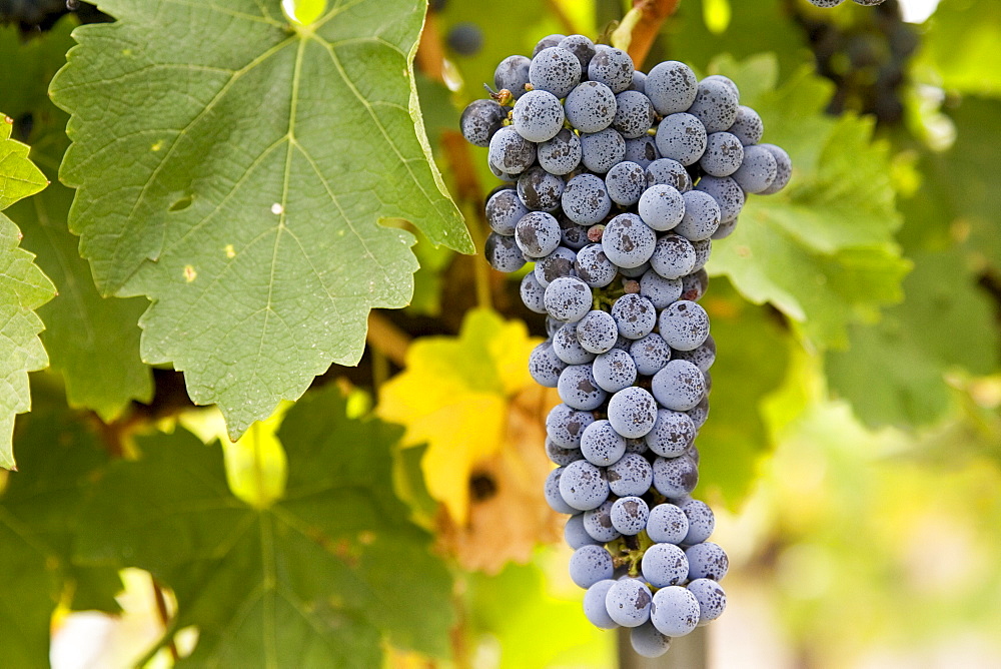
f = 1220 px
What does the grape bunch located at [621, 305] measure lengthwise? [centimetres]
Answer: 14.8 cm
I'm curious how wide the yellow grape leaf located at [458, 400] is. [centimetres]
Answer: 6.4 cm
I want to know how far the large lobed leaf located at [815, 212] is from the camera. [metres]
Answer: 0.410 m
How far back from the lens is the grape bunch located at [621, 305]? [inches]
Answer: 11.5 in
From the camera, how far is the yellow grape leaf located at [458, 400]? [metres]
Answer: 0.414 m
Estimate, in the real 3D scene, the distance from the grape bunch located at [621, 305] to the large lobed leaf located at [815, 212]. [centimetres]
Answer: 14.4 cm
